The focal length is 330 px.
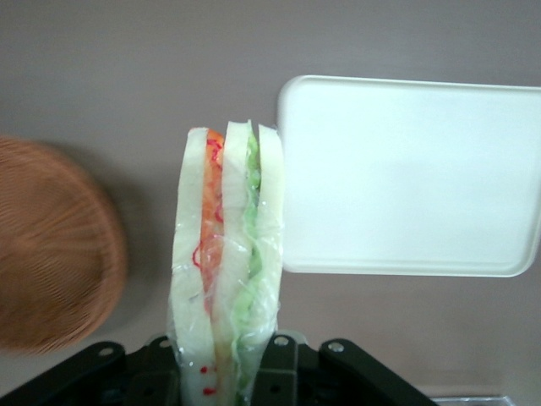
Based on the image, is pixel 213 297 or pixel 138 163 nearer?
pixel 213 297

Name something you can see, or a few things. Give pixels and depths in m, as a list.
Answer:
- basket (51, 254): 0.457 m
- tray (407, 172): 0.440 m

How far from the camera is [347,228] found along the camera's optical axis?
1.503ft

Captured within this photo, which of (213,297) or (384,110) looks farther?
(384,110)

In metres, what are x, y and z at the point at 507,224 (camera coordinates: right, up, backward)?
(0.331, -0.024, -0.459)

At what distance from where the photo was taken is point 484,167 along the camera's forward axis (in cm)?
43.9

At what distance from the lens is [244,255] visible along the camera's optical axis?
0.109 metres

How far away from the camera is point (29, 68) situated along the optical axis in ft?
1.343

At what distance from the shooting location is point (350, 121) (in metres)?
0.425

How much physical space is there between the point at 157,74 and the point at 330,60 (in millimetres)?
220

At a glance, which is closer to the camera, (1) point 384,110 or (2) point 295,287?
(1) point 384,110

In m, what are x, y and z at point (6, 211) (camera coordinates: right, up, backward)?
(-0.362, -0.005, -0.443)

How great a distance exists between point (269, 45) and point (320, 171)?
0.171 metres

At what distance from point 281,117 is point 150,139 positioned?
17.6 centimetres

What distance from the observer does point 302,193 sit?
1.464ft

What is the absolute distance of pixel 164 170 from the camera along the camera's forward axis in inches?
17.35

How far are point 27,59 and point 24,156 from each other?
122 millimetres

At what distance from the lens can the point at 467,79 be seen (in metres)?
0.416
